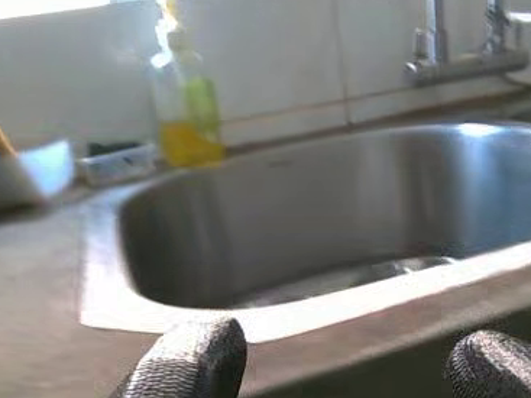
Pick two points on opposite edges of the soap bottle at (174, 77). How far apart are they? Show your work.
True span ~ 6.3 cm
Edges: (150, 81), (206, 74)
Apparent span = sqrt((206 - 150)**2 + (81 - 74)**2) = 56 px
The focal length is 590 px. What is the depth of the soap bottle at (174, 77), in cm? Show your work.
Distance = focal length * true span / apparent span = 590 * 6.3 / 56 = 66.4 cm
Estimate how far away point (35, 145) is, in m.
0.680
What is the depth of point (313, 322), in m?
0.260
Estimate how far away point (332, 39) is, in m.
0.752
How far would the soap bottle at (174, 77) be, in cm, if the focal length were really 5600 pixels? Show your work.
Distance = focal length * true span / apparent span = 5600 * 6.3 / 56 = 630.0 cm
